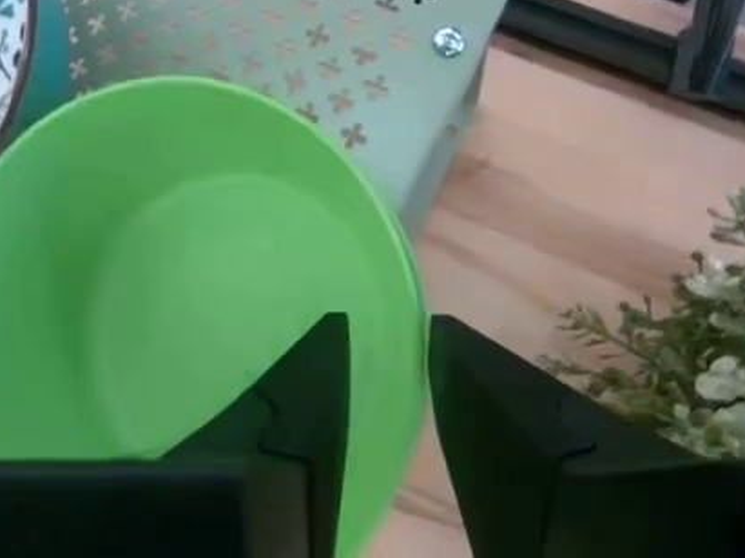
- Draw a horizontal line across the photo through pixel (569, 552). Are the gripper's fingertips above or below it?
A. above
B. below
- A. above
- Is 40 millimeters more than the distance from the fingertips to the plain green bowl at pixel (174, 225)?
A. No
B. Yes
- A. No
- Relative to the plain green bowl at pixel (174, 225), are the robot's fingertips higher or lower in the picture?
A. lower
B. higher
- A. lower
